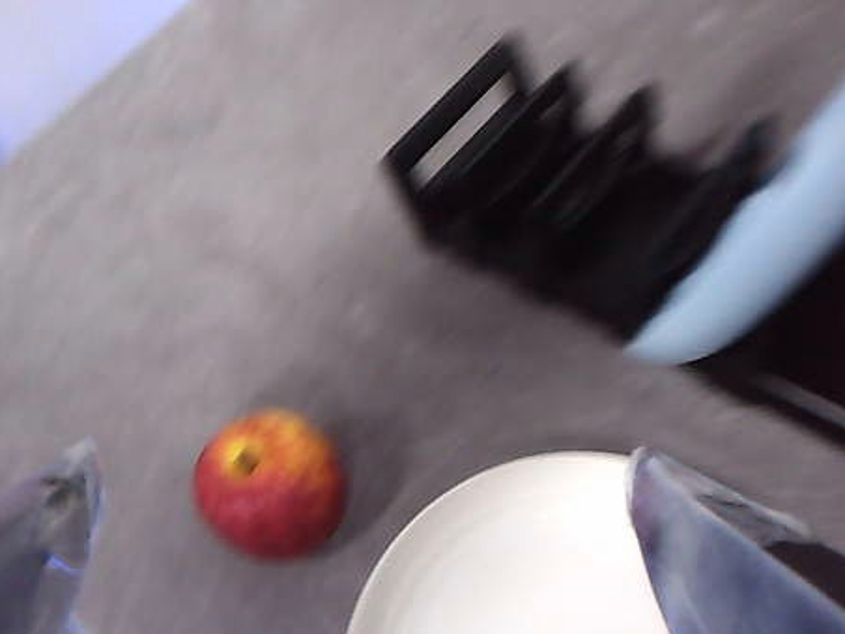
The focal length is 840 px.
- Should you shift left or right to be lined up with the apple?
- Going by the photo, left.
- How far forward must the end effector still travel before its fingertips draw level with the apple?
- 24.1 centimeters.
